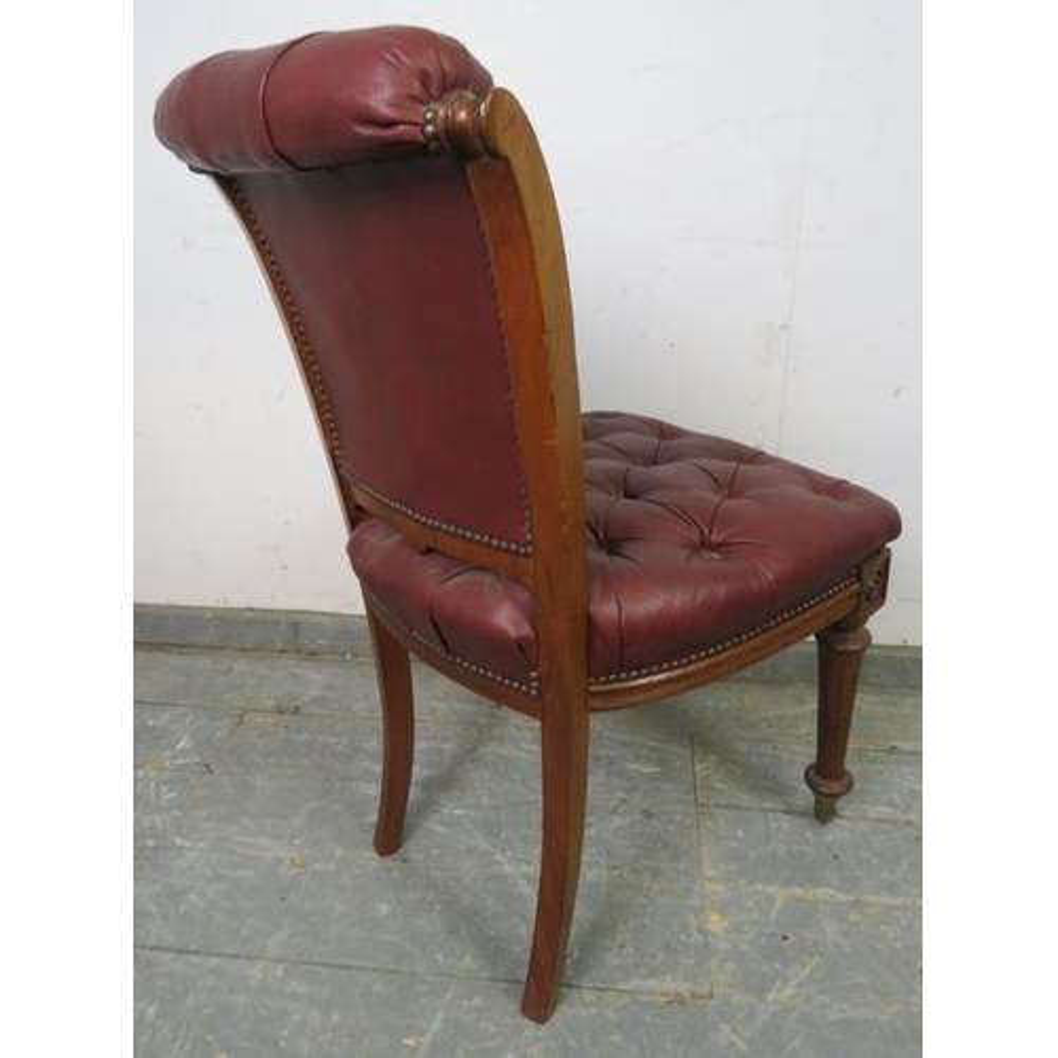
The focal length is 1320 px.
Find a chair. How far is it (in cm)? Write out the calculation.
Pixel: (511, 434)
Endpoints: (265, 53), (824, 815)
Size in the image = √((824 − 265)² + (815 − 53)²) = 945 px
Actual size ≈ 95.7 cm
Distance from the camera = focal length × actual size / size in the image = 1320 × 95.7 / 945 = 133.7 cm
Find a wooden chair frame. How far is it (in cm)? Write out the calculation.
Pixel: (557, 534)
Endpoints: (443, 102), (551, 1010)
Size in the image = √((551 − 443)² + (1010 − 102)²) = 914 px
Actual size ≈ 89.2 cm
Distance from the camera = focal length × actual size / size in the image = 1320 × 89.2 / 914 = 128.8 cm
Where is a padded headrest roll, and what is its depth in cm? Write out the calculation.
Pixel: (312, 98)
Endpoints: (155, 128), (481, 68)
Size in the image = √((481 − 155)² + (128 − 68)²) = 331 px
Actual size ≈ 27.3 cm
Distance from the camera = focal length × actual size / size in the image = 1320 × 27.3 / 331 = 108.9 cm
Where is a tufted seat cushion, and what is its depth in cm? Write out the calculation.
Pixel: (646, 557)
Endpoints: (375, 604), (891, 506)
Size in the image = √((891 − 375)² + (604 − 506)²) = 525 px
Actual size ≈ 58.2 cm
Distance from the camera = focal length × actual size / size in the image = 1320 × 58.2 / 525 = 146.3 cm
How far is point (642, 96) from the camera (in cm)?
192.4
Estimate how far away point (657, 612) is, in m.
1.35
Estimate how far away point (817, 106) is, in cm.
190.0
